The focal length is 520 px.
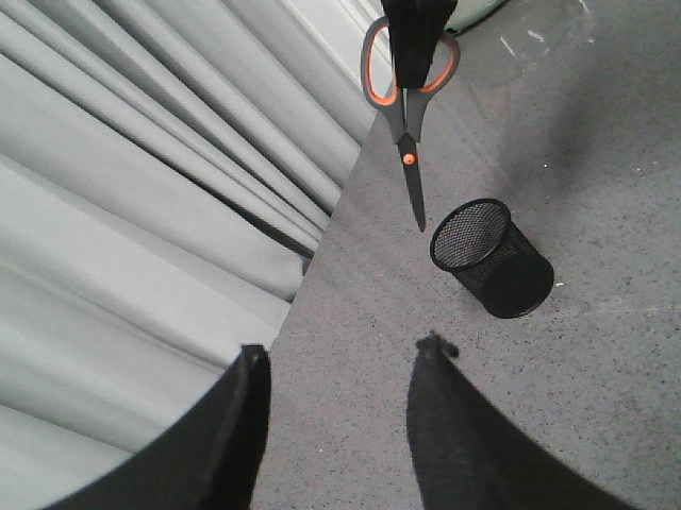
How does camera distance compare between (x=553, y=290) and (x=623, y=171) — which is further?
(x=623, y=171)

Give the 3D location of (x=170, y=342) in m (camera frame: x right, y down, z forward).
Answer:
(-0.237, 0.151, 0.733)

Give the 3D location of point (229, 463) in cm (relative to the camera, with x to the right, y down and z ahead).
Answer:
(-1.6, 3.3, 7.5)

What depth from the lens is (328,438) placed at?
61.1 cm

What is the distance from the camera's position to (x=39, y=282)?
2.097 feet

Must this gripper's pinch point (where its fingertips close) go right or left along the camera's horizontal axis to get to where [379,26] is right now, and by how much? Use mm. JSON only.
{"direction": "right", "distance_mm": 31}

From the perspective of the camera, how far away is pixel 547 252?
56.5 centimetres

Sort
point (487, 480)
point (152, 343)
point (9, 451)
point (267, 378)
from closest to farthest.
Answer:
1. point (487, 480)
2. point (267, 378)
3. point (9, 451)
4. point (152, 343)

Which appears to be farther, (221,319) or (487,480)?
(221,319)

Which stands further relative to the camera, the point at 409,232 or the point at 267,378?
the point at 409,232

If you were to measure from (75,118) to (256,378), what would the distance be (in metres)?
0.700

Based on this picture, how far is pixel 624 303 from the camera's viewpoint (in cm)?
47.1

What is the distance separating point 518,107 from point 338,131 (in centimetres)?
37.0

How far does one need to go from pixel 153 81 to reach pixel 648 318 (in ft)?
2.285

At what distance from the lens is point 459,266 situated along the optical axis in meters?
0.528

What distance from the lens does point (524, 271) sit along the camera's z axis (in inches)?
20.47

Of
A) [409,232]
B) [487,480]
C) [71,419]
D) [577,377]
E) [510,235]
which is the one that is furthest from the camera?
[409,232]

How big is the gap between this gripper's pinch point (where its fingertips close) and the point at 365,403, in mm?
517

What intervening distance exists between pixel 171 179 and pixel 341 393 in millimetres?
394

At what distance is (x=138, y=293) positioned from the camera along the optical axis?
69.3cm

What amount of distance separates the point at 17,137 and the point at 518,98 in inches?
26.71

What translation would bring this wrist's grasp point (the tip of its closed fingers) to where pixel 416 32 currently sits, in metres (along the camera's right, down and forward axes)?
(0.056, -0.181, 0.271)

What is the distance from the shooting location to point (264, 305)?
2.690ft

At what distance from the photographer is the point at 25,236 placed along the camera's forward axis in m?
0.617

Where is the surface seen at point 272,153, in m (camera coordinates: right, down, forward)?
(-0.120, -0.141, 0.918)

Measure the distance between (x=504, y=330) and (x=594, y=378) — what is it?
0.105m

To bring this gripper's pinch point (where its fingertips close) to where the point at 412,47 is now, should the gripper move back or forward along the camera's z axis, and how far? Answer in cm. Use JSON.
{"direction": "forward", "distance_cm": 27.9}
